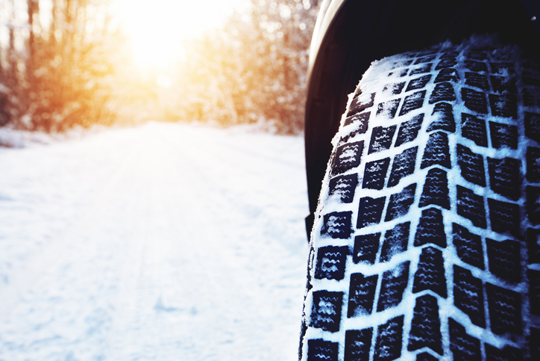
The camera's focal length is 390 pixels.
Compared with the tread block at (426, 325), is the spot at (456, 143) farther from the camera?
Yes.
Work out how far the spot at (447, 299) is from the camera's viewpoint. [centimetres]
About 25.2 centimetres.
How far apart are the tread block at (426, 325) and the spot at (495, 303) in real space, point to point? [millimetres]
About 45 millimetres.
